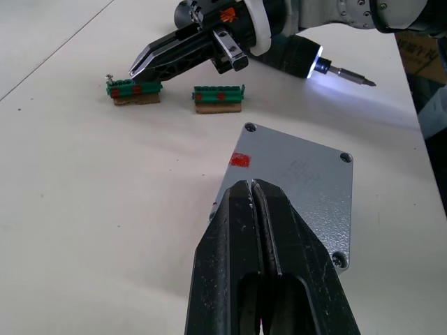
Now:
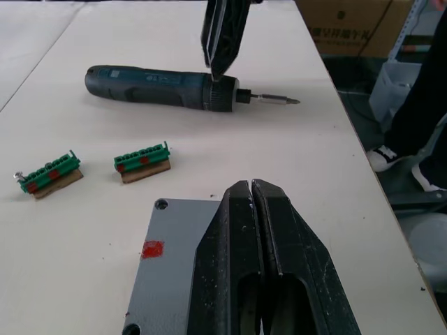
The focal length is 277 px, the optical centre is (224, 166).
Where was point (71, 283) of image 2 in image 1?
[140, 181]
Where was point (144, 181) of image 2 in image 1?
[215, 115]
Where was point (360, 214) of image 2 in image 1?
[411, 199]
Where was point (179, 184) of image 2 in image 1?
hidden
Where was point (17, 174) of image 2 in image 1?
[107, 75]
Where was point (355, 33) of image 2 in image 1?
[421, 49]
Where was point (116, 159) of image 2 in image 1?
[196, 88]
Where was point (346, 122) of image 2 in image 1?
[413, 117]
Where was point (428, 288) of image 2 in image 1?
out of view
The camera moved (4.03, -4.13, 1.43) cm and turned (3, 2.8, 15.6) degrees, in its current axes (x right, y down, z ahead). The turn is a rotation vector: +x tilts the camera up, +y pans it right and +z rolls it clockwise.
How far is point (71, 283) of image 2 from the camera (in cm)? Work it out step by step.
Match in image 1: (140, 181)
Lens distortion: small
Corrected for the turn = (140, 181) rotated by (-3, -2.8, -15.6) degrees = (134, 220)
Shift in x = 134 - 71 = 63 px
Pixels from centre = 134 - 224 = -90 px
Depth = (focal length * move right - pixels from centre * move ahead) / shift = (277 * 4.03 - (-90) * 1.43) / 63 = (1116.31 - (-128.7)) / 63 = 1245.01 / 63 = 19.8 cm
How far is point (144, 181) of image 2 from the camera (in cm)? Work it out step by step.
Match in image 1: (215, 115)
Lens distortion: small
Corrected for the turn = (215, 115) rotated by (-3, -2.8, -15.6) degrees = (190, 136)
Shift in x = 190 - 144 = 46 px
Pixels from centre = 190 - 224 = -34 px
Depth = (focal length * move right - pixels from centre * move ahead) / shift = (277 * 4.03 - (-34) * 1.43) / 46 = (1116.31 - (-48.62)) / 46 = 1164.93 / 46 = 25.3 cm
